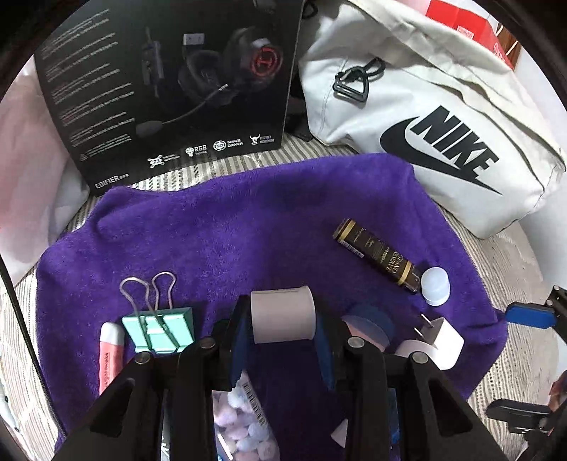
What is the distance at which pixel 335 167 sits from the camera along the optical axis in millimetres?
162

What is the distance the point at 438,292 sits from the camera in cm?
12.7

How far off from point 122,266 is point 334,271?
15.3 cm

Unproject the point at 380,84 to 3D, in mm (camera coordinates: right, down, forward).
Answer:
(90, -146, 141)

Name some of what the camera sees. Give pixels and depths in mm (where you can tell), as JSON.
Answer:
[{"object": "grey cylinder", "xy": [282, 316], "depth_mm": 101}, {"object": "purple towel", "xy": [230, 227], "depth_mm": 153}, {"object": "white plastic bag", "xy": [32, 170]}, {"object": "pill bottle", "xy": [244, 426], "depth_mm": 83}, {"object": "black headset box", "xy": [169, 88], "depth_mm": 117}, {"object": "white Nike bag", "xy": [435, 116], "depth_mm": 130}]

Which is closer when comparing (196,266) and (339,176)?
(196,266)

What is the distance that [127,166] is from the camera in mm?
157

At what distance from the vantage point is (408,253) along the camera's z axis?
6.43 inches

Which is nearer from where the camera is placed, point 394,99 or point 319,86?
point 394,99

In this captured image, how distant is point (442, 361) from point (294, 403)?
0.100 m

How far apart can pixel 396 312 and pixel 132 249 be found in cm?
19.5

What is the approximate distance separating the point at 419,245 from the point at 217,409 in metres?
0.196

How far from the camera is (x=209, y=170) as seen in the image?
194mm

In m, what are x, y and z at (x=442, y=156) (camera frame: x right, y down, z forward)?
(0.150, -0.083, 0.148)

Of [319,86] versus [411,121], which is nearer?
[411,121]

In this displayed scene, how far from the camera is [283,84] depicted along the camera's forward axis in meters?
0.151

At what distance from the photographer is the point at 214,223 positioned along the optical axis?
0.149 metres

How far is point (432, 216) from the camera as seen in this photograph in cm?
15.5
